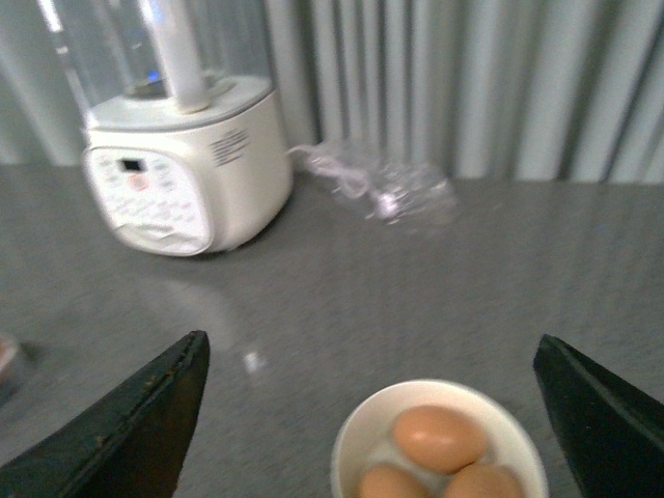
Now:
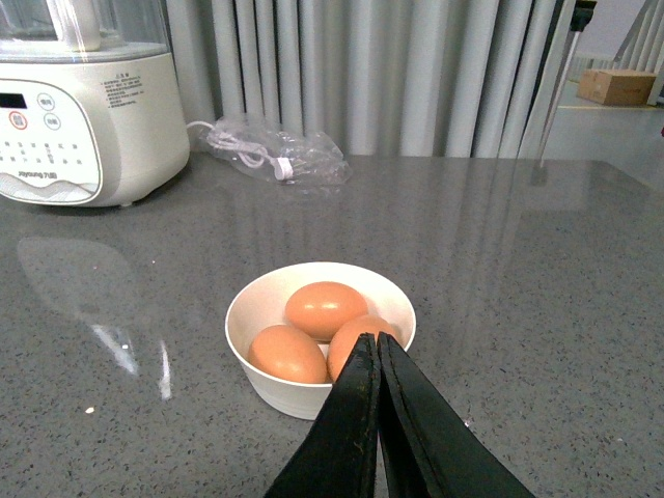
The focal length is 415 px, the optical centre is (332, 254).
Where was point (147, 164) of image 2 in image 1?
[252, 212]
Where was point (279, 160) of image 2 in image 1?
[382, 198]
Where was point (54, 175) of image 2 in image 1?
[169, 229]
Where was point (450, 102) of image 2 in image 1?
[583, 117]
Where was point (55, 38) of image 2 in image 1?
[167, 96]
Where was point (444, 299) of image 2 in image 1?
hidden
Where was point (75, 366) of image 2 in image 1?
[191, 464]
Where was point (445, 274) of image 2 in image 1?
hidden
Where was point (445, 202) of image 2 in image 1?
[572, 256]
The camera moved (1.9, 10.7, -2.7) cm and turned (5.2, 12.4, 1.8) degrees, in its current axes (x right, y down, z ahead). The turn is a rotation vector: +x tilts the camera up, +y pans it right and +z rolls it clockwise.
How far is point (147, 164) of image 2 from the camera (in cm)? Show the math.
Match in image 1: (252, 212)
Lens distortion: small
With the camera's turn undone = (252, 212) rotated by (-5.2, -12.4, -1.8) degrees = (153, 253)
Shift in y = 253 - 164 = 89 px
Pixels from centre = 253 - 254 = -1 px
Depth = (focal length * move down - pixels from centre * move ahead) / shift = (415 * 10.7 - (-1) * (-2.7)) / 89 = (4440.5 - 2.7) / 89 = 4437.8 / 89 = 49.9 cm
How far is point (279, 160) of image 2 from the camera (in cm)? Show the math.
Match in image 1: (382, 198)
Lens distortion: small
With the camera's turn undone = (382, 198) rotated by (-5.2, -12.4, -1.8) degrees = (291, 236)
Shift in y = 236 - 160 = 76 px
Pixels from centre = 236 - 254 = -18 px
Depth = (focal length * move down - pixels from centre * move ahead) / shift = (415 * 10.7 - (-18) * (-2.7)) / 76 = (4440.5 - 48.6) / 76 = 4391.9 / 76 = 57.8 cm
